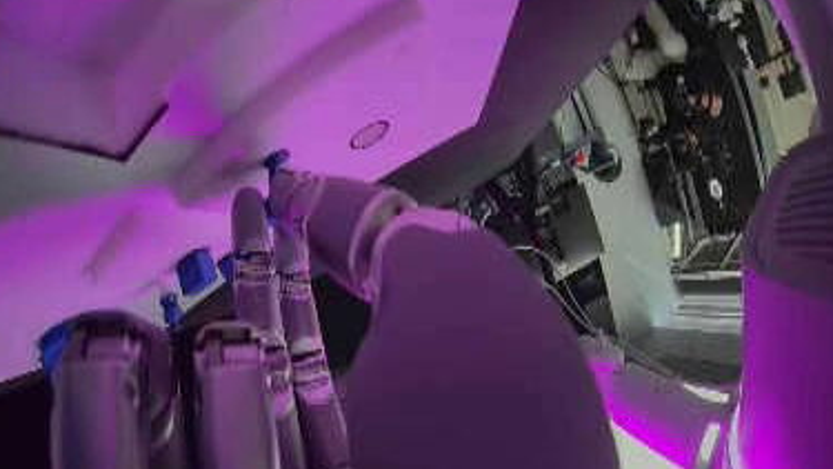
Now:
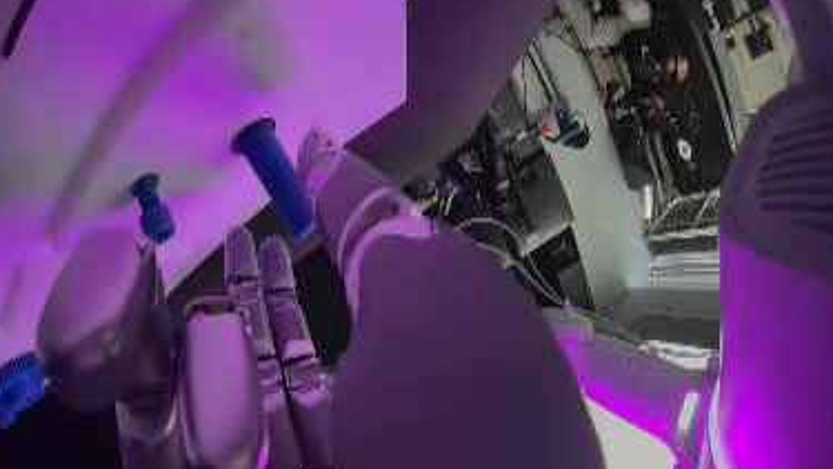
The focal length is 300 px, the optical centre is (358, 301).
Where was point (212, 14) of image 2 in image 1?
[383, 27]
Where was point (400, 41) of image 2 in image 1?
[490, 73]
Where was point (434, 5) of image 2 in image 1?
[521, 47]
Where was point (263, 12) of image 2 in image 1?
[414, 35]
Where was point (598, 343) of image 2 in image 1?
[626, 371]
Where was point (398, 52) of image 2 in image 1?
[486, 82]
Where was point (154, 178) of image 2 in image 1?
[286, 156]
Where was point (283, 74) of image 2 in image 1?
[406, 87]
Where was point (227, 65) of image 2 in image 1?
[376, 71]
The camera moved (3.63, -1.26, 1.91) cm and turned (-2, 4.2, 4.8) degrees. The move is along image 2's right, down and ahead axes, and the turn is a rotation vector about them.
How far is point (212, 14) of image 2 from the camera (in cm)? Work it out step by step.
Match in image 1: (383, 27)
Lens distortion: too large to triangulate
Depth: about 6.2 cm
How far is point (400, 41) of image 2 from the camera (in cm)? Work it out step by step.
Match in image 1: (490, 73)
Lens distortion: too large to triangulate
Depth: about 13.0 cm
